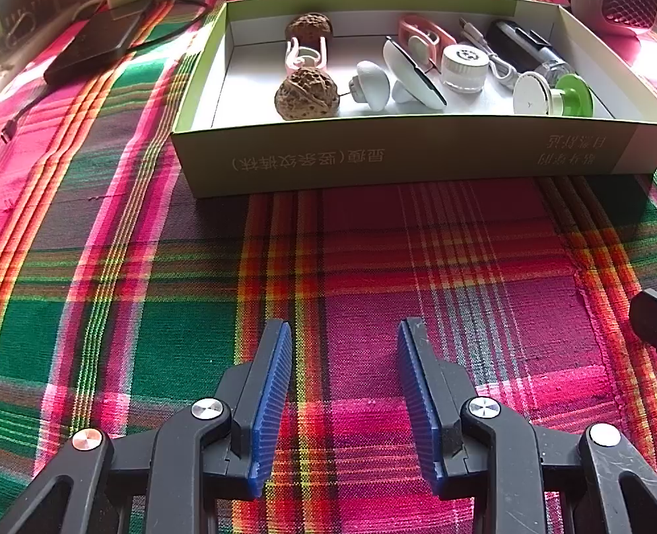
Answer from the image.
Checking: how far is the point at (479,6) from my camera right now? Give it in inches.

8.6 inches

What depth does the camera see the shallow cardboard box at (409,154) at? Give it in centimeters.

15.1 centimeters

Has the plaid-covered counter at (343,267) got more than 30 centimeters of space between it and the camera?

no

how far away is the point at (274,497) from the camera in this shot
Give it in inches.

4.1 inches

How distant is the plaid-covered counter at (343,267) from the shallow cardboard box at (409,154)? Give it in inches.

2.0 inches

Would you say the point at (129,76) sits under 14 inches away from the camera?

yes

